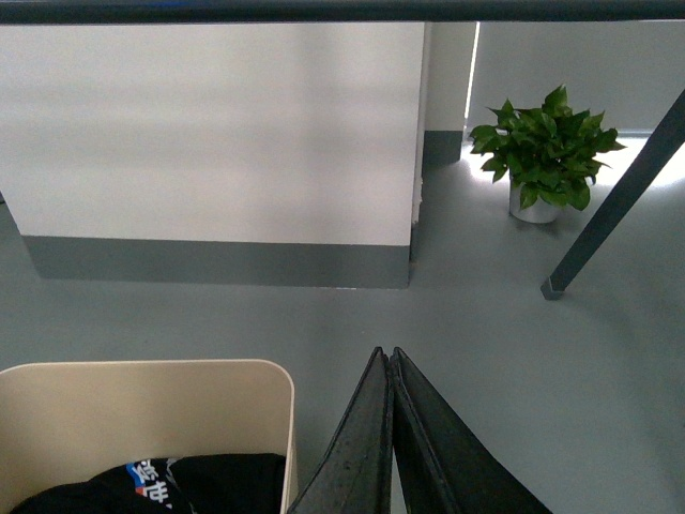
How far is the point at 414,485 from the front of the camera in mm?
77

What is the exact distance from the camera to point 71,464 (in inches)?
21.76

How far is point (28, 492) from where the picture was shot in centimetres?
52.3

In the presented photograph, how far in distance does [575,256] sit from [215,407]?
70.6cm

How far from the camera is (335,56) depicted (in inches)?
28.03

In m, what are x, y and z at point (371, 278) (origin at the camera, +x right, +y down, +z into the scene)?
(0.067, 0.038, 0.980)

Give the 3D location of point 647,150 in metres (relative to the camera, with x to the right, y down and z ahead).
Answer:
(0.437, -0.161, 0.607)

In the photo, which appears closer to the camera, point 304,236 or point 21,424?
point 21,424

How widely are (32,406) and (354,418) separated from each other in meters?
0.585

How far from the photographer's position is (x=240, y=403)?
52.8cm

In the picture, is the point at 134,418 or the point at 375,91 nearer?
the point at 134,418

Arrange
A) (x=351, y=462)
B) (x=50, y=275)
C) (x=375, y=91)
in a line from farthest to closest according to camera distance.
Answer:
(x=50, y=275) > (x=375, y=91) > (x=351, y=462)

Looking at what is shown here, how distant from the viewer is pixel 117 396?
0.515 meters

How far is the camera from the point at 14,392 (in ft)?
1.600

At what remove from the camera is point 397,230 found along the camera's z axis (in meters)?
0.905

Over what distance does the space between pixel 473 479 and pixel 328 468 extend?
0.021 m

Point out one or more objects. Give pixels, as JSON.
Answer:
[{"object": "grey floor", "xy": [483, 342]}]

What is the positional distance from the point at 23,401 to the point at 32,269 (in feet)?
2.445
